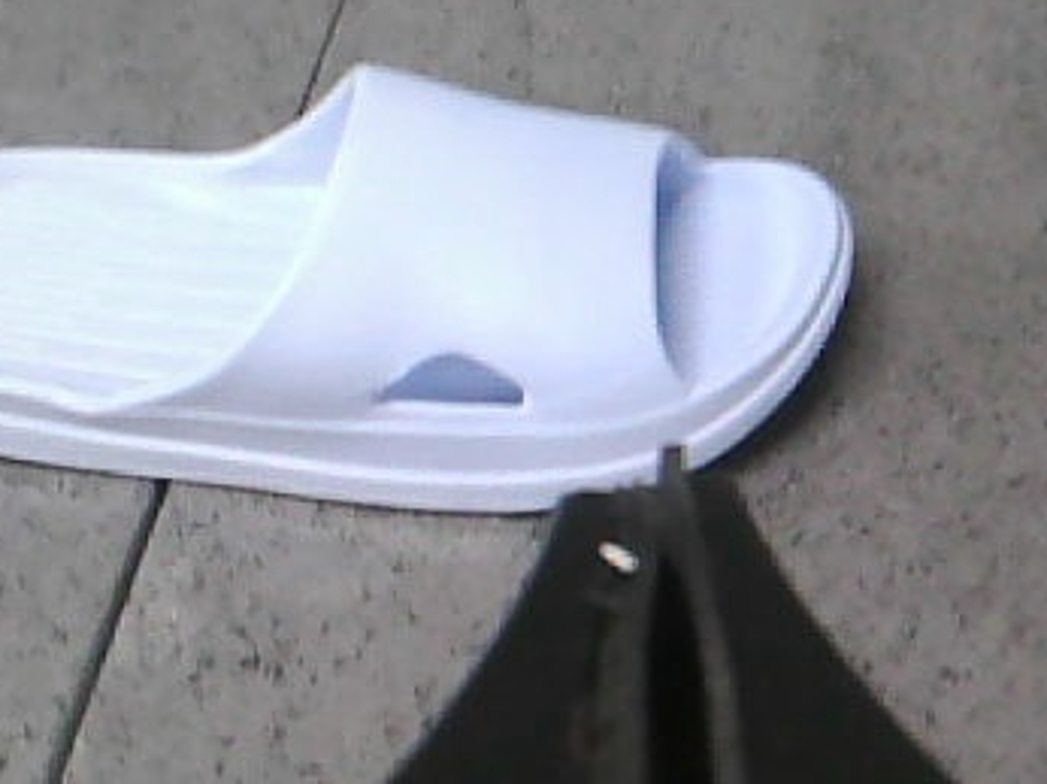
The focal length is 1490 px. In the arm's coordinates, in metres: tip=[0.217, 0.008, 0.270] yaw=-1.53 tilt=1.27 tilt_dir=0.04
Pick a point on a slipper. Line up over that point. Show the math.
Slipper: pixel (440, 295)
Where the gripper would land: below the image
Offset right in the image ~ -0.045 m
Offset up in the image ~ 0.162 m
Image right, in the arm's axes = (cos(yaw), sin(yaw)) = (cos(-1.53), sin(-1.53)) = (0.041, -0.999)
Image up, in the arm's axes = (-sin(yaw), cos(yaw)) = (0.999, 0.041)
Move = offset right * image right + offset up * image up = -0.045 * (0.041, -0.999) + 0.162 * (0.999, 0.041) = (0.160, 0.052) m
Target = tip + move = (0.217, 0.008) + (0.160, 0.052) = (0.377, 0.060) m
Distance to move = sqrt(0.160**2 + 0.052**2) = 0.168 m
Already lined up (within 0.02 m)? 0.168 >= 0.02, so no
